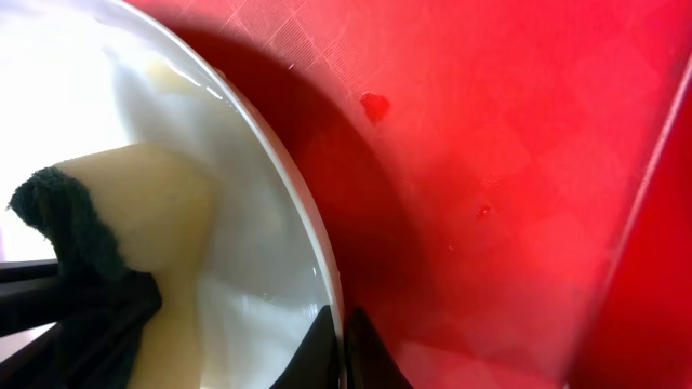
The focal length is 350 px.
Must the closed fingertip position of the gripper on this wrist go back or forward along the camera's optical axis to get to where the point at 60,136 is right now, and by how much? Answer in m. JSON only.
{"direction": "forward", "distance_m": 0.020}

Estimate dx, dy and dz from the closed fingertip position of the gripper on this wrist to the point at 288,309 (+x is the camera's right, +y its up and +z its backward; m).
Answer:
(-0.015, 0.002, -0.005)

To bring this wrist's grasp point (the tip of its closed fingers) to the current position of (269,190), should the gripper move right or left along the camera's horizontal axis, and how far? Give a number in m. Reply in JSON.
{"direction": "left", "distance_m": 0.019}

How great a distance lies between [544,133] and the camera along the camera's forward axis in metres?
0.074

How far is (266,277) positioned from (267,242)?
0.035 ft

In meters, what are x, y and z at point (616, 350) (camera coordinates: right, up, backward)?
(0.060, -0.035, -0.076)

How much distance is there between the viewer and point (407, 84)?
0.269 ft

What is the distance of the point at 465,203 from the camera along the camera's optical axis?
0.083 meters

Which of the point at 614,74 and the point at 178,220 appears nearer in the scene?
the point at 614,74

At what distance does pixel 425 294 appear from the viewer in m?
0.092

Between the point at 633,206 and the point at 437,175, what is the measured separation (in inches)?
1.56

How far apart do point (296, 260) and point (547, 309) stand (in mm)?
62

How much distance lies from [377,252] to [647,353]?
0.061 meters

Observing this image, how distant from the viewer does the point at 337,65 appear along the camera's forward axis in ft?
0.285

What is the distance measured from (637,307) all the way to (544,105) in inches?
1.84

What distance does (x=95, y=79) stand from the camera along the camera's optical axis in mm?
104

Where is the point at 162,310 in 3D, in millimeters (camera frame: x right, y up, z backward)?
(-54, -35, -105)

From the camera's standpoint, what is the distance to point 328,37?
86 mm

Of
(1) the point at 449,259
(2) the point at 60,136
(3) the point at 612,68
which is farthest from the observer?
(2) the point at 60,136

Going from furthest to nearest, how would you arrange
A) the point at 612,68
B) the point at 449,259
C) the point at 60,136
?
the point at 60,136 > the point at 449,259 > the point at 612,68

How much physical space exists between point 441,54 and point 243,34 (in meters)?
0.053

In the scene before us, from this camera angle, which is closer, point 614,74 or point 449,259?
point 614,74

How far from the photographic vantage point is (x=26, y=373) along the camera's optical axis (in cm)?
8.7

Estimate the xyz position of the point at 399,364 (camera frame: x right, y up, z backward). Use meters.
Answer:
(0.016, -0.049, -0.100)

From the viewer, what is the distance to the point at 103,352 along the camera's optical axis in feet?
0.306

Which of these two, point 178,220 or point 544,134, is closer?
point 544,134

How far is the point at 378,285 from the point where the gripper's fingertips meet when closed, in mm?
14
